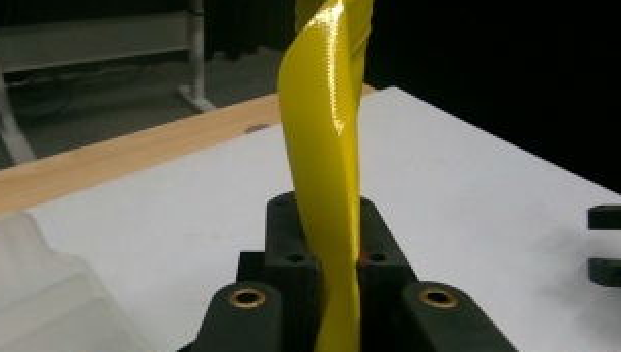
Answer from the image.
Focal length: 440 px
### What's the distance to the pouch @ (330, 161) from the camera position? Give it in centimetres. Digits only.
8.6

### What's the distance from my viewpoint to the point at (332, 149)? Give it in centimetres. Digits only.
8.6

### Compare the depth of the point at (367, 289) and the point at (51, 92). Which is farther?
point at (51, 92)

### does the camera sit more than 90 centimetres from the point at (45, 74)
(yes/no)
yes

